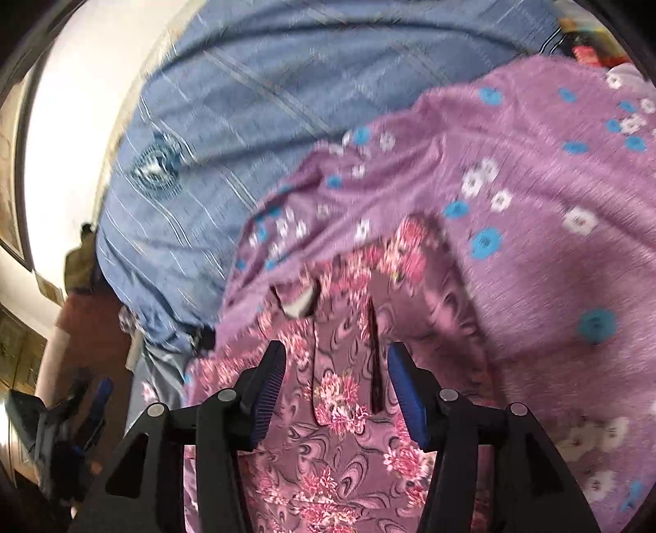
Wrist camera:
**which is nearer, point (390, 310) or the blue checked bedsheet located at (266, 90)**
Point (390, 310)

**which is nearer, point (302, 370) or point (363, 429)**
Point (363, 429)

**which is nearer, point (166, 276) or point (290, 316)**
Point (290, 316)

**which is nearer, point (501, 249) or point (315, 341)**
Point (501, 249)

